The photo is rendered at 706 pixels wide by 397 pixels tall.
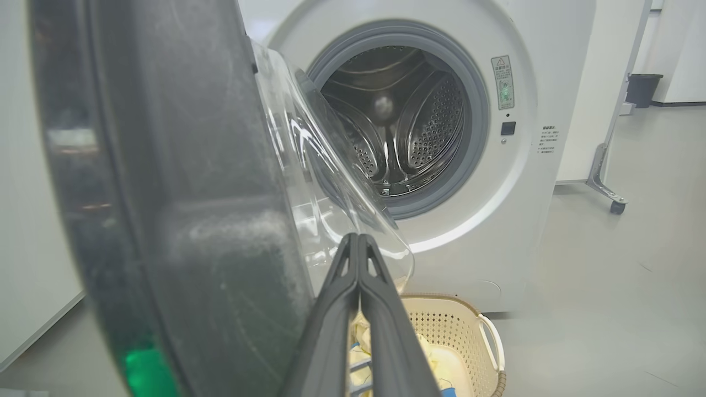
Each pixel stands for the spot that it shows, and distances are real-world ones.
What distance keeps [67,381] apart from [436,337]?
90.0 cm

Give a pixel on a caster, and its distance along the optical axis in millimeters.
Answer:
(618, 207), 998 millimeters

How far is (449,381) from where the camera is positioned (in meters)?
0.533

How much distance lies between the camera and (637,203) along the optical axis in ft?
3.455

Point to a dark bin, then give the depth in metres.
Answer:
(643, 89), 2.298 metres

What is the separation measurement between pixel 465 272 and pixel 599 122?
3.035 ft

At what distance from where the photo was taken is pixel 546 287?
0.740 meters

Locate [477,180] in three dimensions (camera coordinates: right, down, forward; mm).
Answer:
(236, -57, 514)

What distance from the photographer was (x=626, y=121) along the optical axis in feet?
6.737

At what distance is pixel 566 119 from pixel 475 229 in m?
0.237

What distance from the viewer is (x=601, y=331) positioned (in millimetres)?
606

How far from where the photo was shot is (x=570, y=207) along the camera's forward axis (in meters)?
1.078

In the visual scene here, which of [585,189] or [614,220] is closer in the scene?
[614,220]

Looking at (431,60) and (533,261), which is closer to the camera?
(431,60)

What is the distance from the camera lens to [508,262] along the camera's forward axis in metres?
0.572

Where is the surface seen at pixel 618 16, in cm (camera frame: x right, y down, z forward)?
(85.8, -63.0, 81.8)

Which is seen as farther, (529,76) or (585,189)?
(585,189)

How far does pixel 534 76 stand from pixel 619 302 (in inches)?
25.78

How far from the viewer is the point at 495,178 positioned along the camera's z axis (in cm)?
50.6
